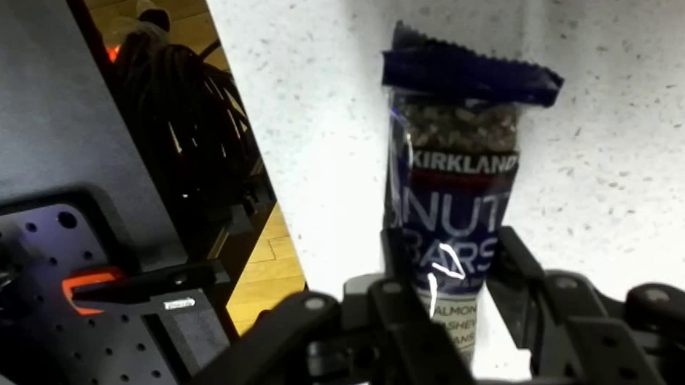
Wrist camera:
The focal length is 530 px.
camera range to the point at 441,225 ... 0.148 meters
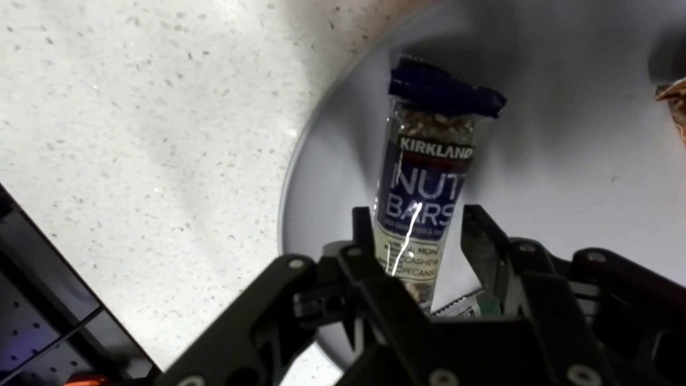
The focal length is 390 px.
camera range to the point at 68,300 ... 0.348 meters
